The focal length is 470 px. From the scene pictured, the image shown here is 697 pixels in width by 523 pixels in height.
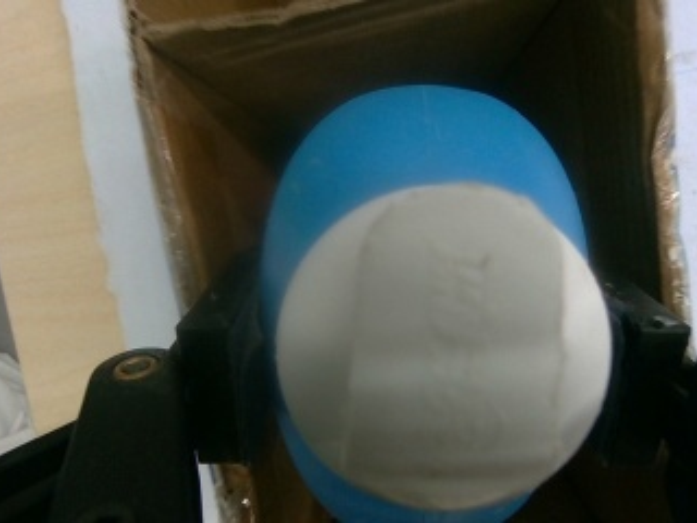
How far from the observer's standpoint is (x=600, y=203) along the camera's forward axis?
0.105 meters

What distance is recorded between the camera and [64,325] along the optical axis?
0.301 m

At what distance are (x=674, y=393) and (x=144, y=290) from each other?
270mm

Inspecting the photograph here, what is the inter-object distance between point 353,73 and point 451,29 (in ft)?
0.094

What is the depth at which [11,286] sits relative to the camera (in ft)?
1.005

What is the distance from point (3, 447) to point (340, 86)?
1.243 meters

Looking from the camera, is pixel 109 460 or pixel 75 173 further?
pixel 75 173

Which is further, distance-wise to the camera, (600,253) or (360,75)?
(360,75)

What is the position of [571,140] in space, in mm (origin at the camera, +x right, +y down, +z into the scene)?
(55, -30, 114)

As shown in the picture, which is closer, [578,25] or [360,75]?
[578,25]

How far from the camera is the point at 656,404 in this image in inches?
2.80

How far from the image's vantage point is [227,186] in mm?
124

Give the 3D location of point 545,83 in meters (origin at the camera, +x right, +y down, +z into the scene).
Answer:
(0.053, -0.047, 0.124)

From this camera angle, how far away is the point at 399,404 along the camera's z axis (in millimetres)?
63

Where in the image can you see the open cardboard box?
(205,205)

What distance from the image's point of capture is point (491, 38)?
0.123 m

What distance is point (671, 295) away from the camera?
7.2 centimetres
